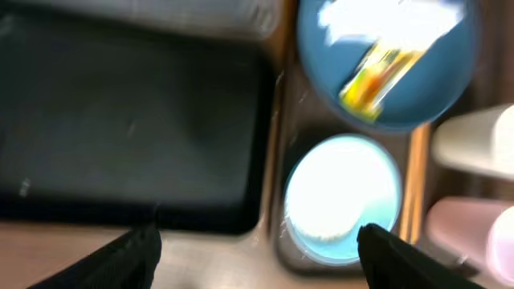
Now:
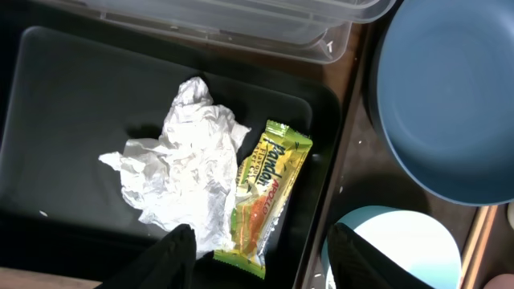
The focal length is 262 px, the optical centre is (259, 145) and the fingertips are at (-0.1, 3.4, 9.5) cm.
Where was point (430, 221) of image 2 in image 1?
[365, 148]
